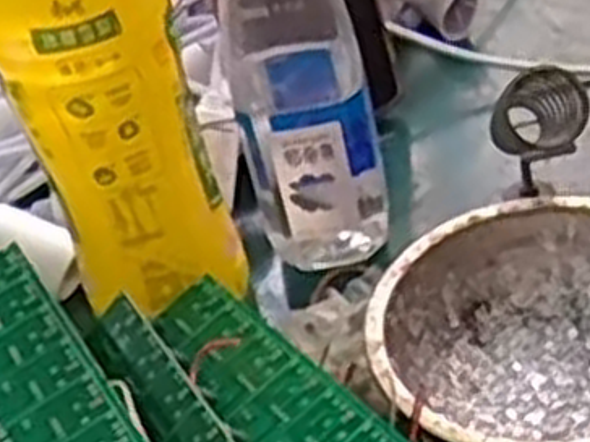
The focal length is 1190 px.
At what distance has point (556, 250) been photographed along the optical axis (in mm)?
459

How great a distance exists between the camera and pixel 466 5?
0.620m

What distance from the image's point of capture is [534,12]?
0.648 metres

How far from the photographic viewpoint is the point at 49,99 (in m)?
0.424

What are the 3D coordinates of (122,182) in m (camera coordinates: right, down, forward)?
(-0.061, -0.014, 0.447)

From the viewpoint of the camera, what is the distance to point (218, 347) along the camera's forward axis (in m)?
0.426

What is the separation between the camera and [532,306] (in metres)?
0.459

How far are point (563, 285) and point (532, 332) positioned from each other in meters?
0.024

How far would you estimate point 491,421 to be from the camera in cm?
42.0

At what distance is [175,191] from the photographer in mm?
462

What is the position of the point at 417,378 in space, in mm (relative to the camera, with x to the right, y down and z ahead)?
(45, 58, 433)

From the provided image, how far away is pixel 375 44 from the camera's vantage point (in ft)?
1.897

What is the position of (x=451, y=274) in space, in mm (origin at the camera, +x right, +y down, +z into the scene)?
(60, 21, 454)
